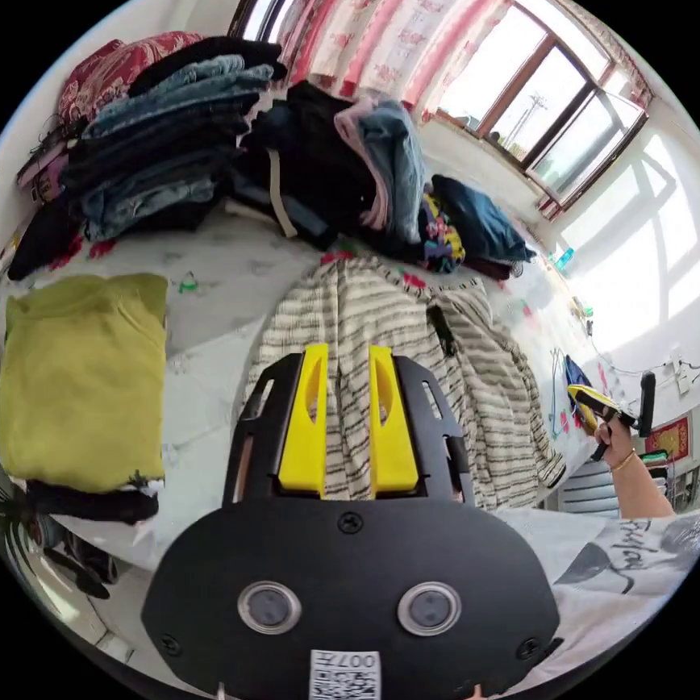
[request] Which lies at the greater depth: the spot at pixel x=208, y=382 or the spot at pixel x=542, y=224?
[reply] the spot at pixel x=542, y=224
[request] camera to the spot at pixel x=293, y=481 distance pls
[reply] 6.1 cm
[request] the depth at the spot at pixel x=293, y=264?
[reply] 45.6 cm
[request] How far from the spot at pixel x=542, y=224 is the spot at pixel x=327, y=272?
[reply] 241.6 cm
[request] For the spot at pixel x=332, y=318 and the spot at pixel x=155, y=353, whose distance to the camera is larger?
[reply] the spot at pixel x=332, y=318
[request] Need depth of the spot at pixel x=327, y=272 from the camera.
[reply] 45.3 cm
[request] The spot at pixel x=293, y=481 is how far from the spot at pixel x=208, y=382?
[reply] 31.0 cm
